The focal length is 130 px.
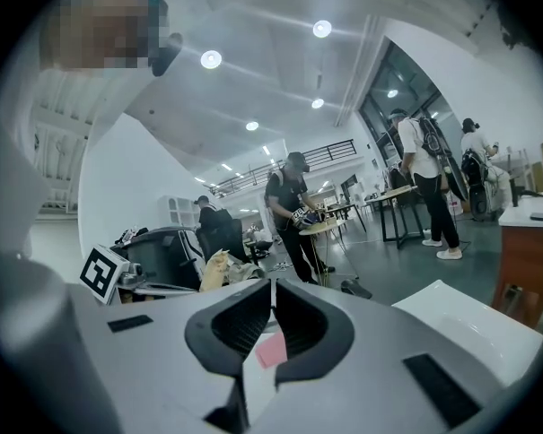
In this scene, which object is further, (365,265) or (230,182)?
(230,182)

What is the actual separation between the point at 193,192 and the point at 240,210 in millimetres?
3304

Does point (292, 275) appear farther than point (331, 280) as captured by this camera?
Yes

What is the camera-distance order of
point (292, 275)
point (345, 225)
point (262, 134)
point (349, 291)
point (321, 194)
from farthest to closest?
point (321, 194) → point (262, 134) → point (345, 225) → point (292, 275) → point (349, 291)

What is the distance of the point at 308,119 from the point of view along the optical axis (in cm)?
543.8

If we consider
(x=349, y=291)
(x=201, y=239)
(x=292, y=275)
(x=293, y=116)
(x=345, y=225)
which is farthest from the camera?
(x=293, y=116)

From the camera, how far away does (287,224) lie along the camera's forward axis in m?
1.505

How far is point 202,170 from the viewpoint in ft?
21.711

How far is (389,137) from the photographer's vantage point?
3.356 meters

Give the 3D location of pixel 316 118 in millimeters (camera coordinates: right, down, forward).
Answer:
(2133, -4706, 5427)

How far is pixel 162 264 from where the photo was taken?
942 millimetres

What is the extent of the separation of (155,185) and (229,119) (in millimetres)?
4248

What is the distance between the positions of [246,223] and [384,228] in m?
5.627

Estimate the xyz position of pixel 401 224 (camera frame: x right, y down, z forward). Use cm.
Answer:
(279.5, 18.7, 223.6)

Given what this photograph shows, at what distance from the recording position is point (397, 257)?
1.280 m

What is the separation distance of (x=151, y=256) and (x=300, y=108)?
6.771 metres

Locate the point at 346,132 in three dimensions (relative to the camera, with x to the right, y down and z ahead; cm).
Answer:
(383.1, -431.5, 565.5)

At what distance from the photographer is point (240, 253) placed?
1.439 metres

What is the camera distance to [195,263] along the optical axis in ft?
4.148

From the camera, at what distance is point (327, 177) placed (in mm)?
6367

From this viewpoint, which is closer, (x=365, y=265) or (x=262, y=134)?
(x=365, y=265)

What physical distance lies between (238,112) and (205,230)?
5.437 m

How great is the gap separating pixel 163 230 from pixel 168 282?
469mm
